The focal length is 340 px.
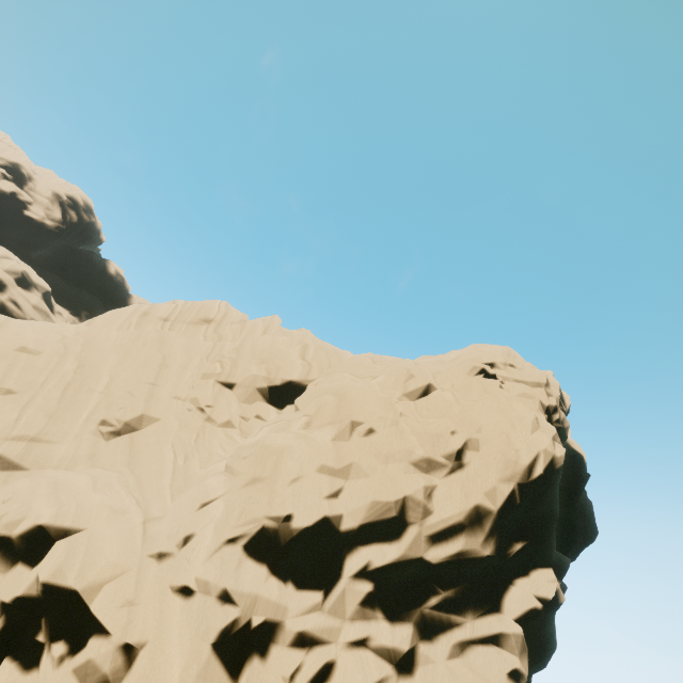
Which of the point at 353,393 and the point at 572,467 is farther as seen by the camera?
the point at 572,467

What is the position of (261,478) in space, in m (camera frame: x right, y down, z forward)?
(-2.62, 4.51, 11.23)

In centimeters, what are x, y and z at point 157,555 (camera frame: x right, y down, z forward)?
(-530, 616, 983)

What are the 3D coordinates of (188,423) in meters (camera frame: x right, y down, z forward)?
(-7.74, 4.13, 17.27)

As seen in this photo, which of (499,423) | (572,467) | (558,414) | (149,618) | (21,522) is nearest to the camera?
(149,618)

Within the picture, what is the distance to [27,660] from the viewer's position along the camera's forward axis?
8.55 m

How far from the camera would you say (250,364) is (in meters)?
20.7

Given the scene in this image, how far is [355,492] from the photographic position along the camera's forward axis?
10.9 meters

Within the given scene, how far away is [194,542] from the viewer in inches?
396

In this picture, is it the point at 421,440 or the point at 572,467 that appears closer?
the point at 421,440

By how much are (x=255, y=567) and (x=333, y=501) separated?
9.31 feet

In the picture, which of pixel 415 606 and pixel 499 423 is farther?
pixel 499 423

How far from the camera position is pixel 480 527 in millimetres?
10844

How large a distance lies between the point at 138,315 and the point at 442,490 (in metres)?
26.0

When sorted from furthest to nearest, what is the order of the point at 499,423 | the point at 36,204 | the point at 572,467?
the point at 36,204
the point at 572,467
the point at 499,423

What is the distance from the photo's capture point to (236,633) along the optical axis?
896cm

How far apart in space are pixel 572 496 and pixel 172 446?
809 inches

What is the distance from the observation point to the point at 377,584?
33.2ft

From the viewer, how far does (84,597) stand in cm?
844

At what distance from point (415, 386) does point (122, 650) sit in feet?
40.4

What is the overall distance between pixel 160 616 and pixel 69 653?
209cm

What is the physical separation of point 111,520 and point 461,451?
1147cm

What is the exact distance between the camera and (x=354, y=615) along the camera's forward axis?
988cm
